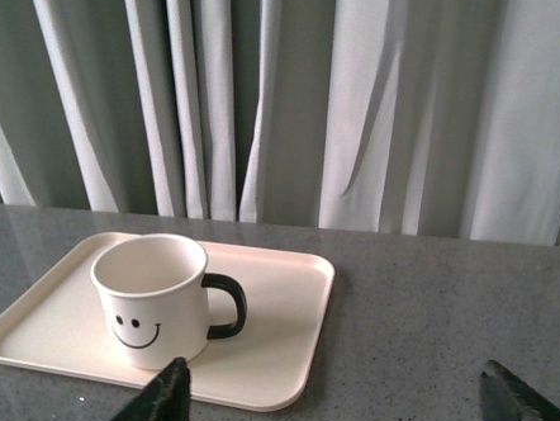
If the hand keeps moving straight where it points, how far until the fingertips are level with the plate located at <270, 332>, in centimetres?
~30 cm
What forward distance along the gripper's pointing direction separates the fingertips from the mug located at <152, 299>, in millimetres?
~237 mm
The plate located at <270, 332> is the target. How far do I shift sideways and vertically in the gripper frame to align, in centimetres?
Left by 3 cm, down by 23 cm
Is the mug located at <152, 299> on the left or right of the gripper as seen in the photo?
Left
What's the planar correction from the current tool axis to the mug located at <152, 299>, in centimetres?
Left by 12 cm, down by 15 cm
